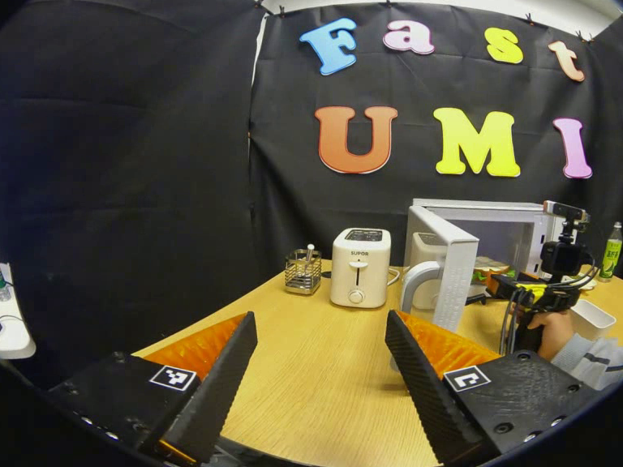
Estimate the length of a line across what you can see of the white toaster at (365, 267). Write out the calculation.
Actual size ~ 11.5 cm
Edges: (331, 266), (387, 269)
Size in the image = sqrt((387 - 331)**2 + (269 - 266)**2) = 56 px
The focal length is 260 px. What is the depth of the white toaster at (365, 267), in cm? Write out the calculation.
Distance from the camera = focal length * actual size / size in the image = 260 * 11.5 / 56 = 53.4 cm
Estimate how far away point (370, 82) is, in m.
0.950
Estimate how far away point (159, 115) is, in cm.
68.5
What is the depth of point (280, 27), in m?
1.014
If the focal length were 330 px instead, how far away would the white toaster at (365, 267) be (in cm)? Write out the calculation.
Distance from the camera = focal length * actual size / size in the image = 330 * 11.5 / 56 = 67.8 cm
